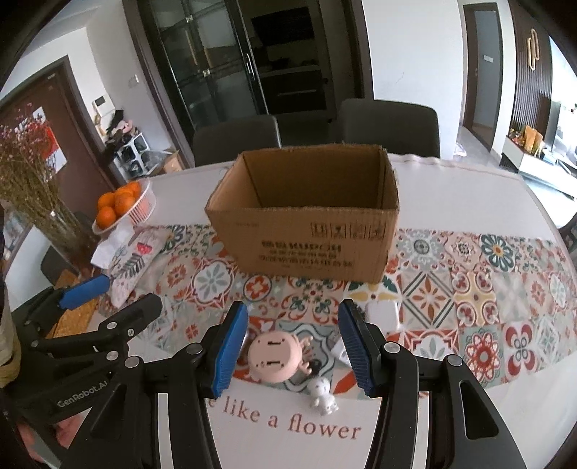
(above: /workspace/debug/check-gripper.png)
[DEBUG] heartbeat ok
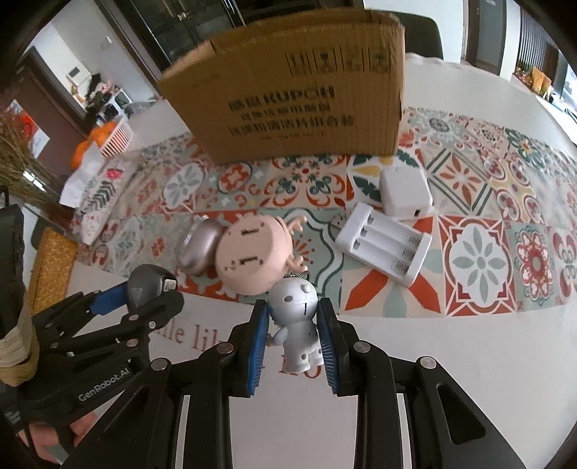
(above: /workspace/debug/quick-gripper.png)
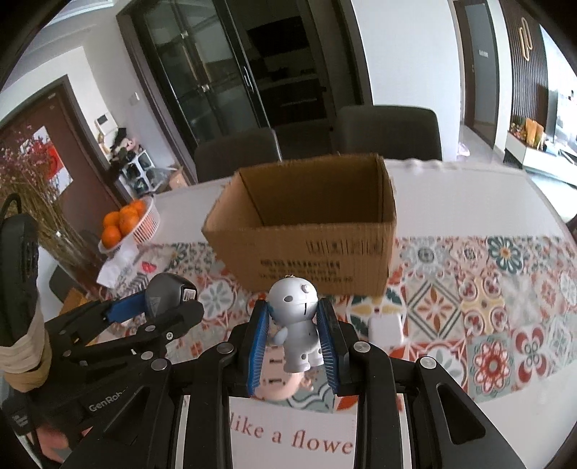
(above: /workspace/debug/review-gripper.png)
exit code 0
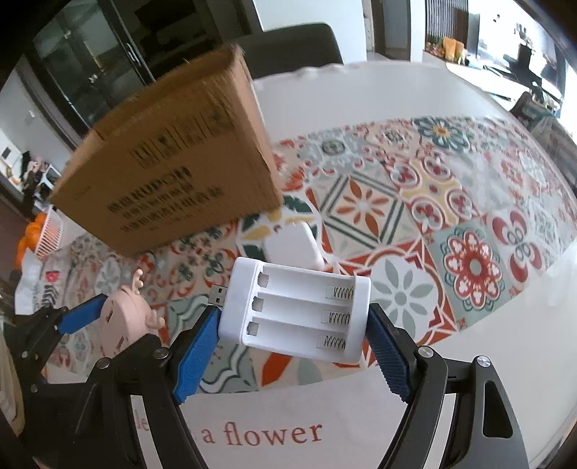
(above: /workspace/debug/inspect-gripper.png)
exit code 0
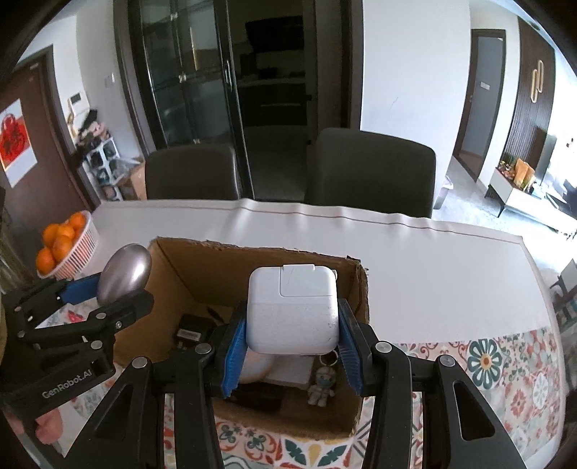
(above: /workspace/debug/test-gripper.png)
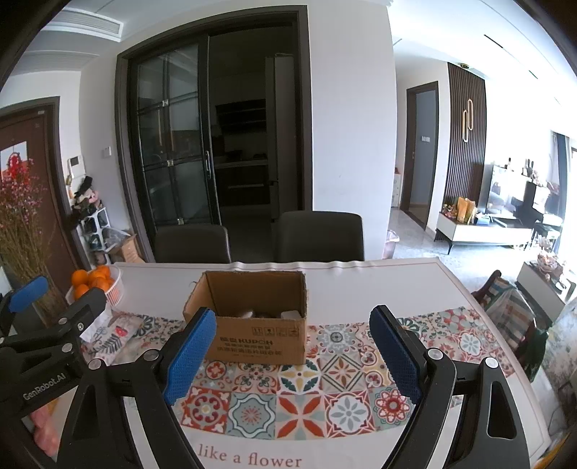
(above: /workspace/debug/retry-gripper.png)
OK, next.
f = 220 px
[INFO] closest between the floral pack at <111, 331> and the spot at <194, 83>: The floral pack at <111, 331>.
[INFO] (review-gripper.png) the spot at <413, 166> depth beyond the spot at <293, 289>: 0.39 metres.
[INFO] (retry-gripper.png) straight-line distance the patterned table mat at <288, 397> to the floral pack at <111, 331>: 0.47 metres.
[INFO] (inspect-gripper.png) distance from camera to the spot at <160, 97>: 0.19 metres.
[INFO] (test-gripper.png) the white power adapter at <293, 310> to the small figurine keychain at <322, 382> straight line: 0.18 metres.
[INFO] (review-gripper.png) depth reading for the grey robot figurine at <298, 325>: 0.11 metres.
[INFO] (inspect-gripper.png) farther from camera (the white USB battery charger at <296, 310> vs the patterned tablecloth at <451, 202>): The patterned tablecloth.
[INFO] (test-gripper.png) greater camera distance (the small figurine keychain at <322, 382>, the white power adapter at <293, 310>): The small figurine keychain.
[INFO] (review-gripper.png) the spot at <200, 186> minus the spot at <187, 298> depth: 0.58 metres.
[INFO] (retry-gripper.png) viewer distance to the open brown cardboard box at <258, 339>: 0.38 metres.
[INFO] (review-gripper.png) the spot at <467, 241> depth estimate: 0.32 metres.
